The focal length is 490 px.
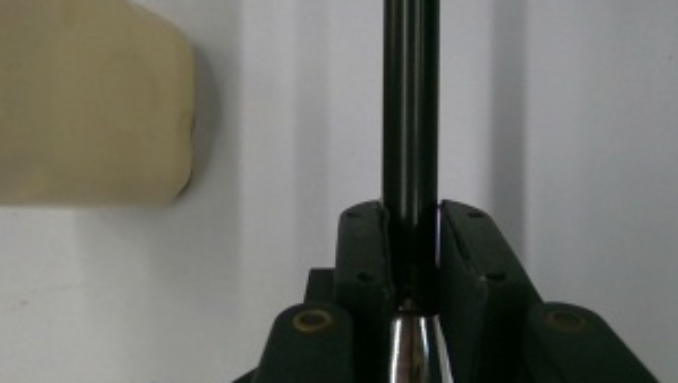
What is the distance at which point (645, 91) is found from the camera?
16.3 centimetres

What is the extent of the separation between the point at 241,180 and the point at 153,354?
9.4cm

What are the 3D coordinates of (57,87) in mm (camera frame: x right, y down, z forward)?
(-84, -31, 152)

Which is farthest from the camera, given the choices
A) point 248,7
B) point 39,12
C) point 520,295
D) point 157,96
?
point 248,7

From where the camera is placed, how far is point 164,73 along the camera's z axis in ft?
0.648

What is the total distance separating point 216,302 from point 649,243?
0.567 ft

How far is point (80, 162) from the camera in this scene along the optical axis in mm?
161

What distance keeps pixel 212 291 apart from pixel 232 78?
0.094m

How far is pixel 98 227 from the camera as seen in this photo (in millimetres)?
244

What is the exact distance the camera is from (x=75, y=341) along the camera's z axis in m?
0.248

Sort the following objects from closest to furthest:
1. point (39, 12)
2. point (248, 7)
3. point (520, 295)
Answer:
point (520, 295) < point (39, 12) < point (248, 7)

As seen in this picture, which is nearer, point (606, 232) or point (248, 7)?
point (606, 232)

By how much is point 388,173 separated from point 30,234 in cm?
24.3

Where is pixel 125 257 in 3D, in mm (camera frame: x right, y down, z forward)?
(-101, 32, 238)

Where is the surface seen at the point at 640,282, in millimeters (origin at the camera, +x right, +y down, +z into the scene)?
(102, 31, 160)

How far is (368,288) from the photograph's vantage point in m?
0.073

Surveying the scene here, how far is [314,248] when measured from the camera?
8.00 inches

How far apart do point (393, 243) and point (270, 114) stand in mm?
135

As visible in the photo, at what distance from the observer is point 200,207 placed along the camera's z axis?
0.733ft

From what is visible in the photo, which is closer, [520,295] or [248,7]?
[520,295]

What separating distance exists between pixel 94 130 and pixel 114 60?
2.6 centimetres

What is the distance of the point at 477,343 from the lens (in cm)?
7.3
